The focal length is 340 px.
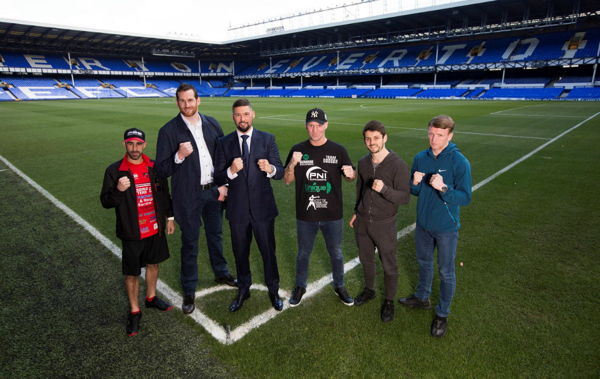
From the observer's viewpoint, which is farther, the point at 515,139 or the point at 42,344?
the point at 515,139

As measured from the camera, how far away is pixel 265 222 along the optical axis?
3793 millimetres

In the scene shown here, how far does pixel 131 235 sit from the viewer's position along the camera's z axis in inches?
140

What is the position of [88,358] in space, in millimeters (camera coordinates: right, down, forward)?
(-1957, 1563, 3180)

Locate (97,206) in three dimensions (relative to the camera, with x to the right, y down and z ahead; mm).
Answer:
(-4233, 351, 7184)

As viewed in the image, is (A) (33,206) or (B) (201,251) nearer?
(B) (201,251)

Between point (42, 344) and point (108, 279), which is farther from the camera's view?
point (108, 279)

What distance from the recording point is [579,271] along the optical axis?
179 inches

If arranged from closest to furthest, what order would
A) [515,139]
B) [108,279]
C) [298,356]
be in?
1. [298,356]
2. [108,279]
3. [515,139]

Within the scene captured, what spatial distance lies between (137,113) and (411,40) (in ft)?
155

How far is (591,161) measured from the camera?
419 inches

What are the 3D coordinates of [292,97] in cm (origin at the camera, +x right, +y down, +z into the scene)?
(-129, -1530, 5691)

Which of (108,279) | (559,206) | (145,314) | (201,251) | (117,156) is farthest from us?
(117,156)

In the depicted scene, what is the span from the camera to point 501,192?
784 cm

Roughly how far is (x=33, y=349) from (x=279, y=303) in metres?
2.40

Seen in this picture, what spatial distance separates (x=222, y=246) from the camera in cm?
442

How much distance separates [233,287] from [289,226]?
6.83 ft

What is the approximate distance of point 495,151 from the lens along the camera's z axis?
12148mm

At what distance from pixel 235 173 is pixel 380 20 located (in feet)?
190

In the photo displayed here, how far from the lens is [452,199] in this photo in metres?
3.27

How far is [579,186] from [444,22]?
53.6 meters

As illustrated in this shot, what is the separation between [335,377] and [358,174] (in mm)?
1978

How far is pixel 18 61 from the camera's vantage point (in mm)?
56656
